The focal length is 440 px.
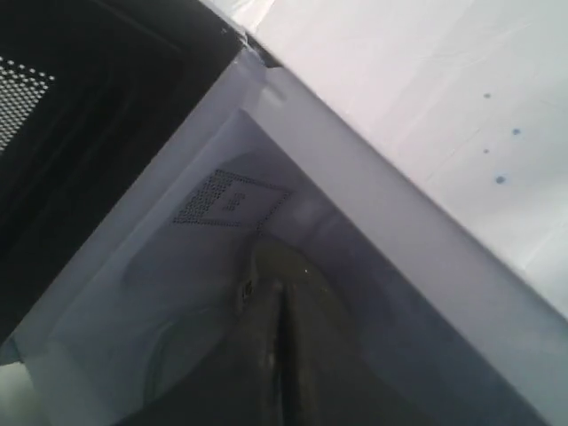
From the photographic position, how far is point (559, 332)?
0.526 feet

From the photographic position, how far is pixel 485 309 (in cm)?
17.4

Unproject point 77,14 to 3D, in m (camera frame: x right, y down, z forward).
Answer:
(-0.077, -0.068, 0.166)

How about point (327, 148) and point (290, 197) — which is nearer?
point (327, 148)

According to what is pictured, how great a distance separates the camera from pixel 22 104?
0.188m

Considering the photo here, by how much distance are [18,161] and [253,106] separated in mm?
114

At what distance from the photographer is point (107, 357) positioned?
0.283 metres

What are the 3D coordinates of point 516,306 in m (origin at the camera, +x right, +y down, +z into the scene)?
(0.089, 0.042, 0.168)

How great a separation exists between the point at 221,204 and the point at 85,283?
0.109 m

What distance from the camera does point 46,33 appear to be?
16.9 centimetres

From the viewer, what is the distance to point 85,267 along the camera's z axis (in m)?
0.251

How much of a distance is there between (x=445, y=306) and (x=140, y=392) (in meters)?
0.204

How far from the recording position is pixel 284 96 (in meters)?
0.227

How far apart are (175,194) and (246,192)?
100mm

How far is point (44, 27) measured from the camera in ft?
0.546

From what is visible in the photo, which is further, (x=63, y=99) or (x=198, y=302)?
(x=198, y=302)

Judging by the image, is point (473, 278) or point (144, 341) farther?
point (144, 341)

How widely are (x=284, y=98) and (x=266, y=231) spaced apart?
0.749ft

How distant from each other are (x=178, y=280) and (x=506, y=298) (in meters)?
0.251

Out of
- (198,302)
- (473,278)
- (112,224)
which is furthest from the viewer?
(198,302)

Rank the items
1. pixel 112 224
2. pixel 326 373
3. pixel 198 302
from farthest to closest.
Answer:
pixel 198 302 → pixel 112 224 → pixel 326 373

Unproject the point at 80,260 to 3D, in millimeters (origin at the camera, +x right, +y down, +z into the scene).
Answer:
(-116, 37, 251)

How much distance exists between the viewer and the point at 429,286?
185 millimetres
